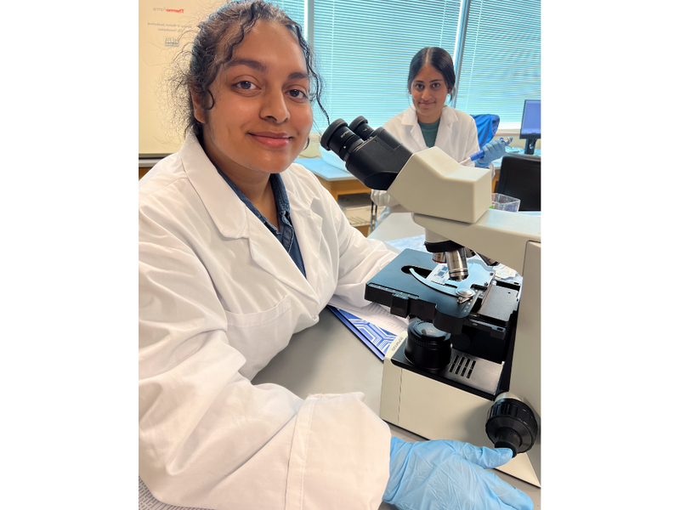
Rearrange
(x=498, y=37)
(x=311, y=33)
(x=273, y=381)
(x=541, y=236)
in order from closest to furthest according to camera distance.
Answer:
1. (x=541, y=236)
2. (x=273, y=381)
3. (x=311, y=33)
4. (x=498, y=37)

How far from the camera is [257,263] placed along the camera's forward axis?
0.94 metres

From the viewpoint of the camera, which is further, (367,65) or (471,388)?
(367,65)

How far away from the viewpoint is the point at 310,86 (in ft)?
3.53

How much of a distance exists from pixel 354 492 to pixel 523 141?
5105 mm

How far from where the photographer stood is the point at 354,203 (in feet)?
11.3

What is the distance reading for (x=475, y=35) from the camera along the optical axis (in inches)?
181

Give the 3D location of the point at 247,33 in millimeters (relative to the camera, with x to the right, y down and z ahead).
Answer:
(-208, -500, 873)

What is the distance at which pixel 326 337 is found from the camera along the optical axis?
1084 millimetres

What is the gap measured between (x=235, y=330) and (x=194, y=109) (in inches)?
22.8

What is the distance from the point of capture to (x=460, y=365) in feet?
2.53

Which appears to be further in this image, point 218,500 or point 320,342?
point 320,342

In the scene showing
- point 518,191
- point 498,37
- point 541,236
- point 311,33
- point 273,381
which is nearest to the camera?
point 541,236

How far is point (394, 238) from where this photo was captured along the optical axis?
182 cm

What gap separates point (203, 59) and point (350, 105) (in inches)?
136

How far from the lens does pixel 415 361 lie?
76 centimetres

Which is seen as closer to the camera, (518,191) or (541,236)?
(541,236)

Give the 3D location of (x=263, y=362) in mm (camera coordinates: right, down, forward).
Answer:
(-193, 270, 972)

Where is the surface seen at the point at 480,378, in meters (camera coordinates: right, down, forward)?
(0.27, 0.24, 0.74)

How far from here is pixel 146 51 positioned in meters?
2.76

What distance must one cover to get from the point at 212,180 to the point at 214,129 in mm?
126

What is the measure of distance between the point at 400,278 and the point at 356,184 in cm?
247

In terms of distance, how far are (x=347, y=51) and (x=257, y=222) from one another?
11.6ft
